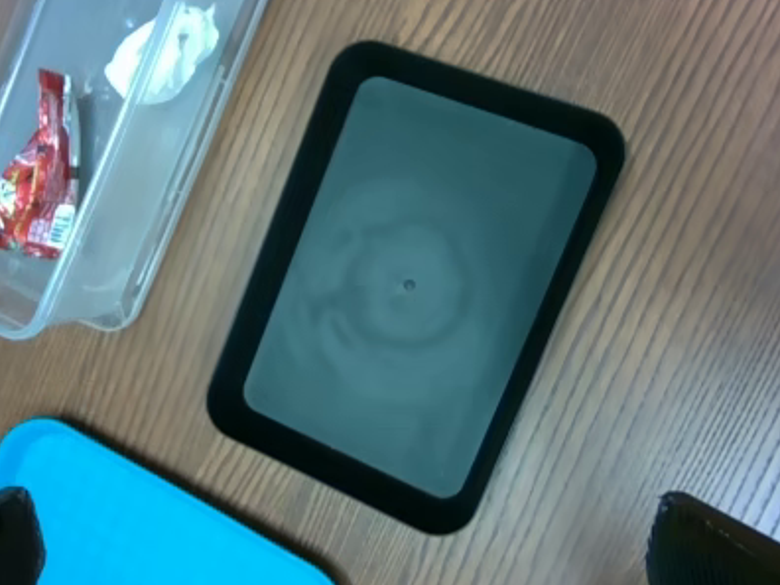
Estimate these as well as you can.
Question: Could you estimate how far the red wrapper at 28,211 is from the fingertips of the gripper? I need it in m.
Answer: That's about 0.435 m.

